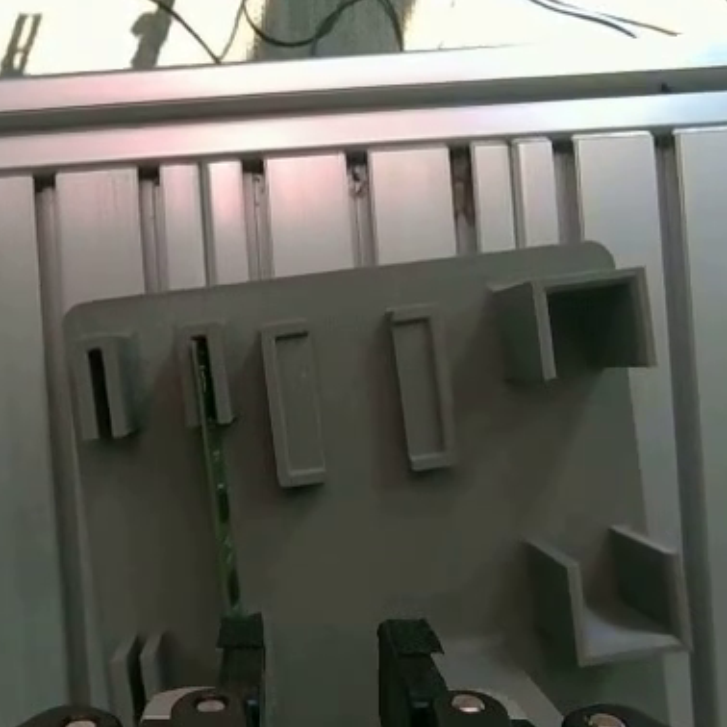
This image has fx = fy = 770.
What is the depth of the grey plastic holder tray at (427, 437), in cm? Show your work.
Real size ≈ 20.5 cm
Edge pixels: (92, 571), (644, 503)
Size in the image = √((644 − 92)² + (571 − 503)²) = 556 px
Distance from the camera = focal length × real size ÷ size in the image = 770 × 20.5 ÷ 556 = 28.4 cm
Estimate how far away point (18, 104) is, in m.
0.286
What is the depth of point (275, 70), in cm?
28.9
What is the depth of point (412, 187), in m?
0.289
